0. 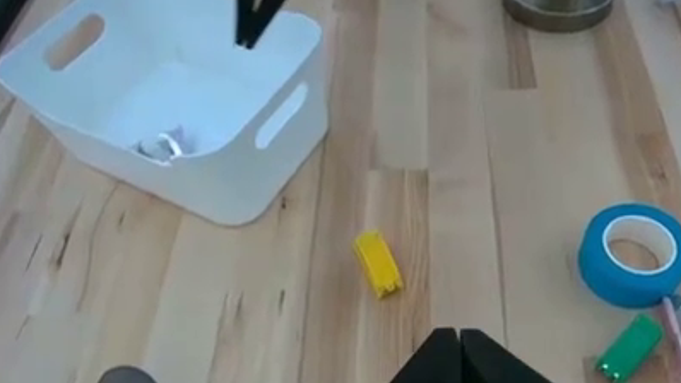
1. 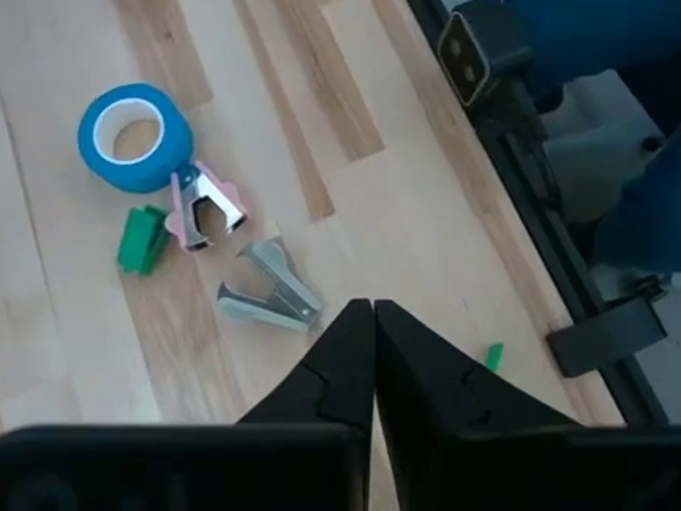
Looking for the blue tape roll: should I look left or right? left
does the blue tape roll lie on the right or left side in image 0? right
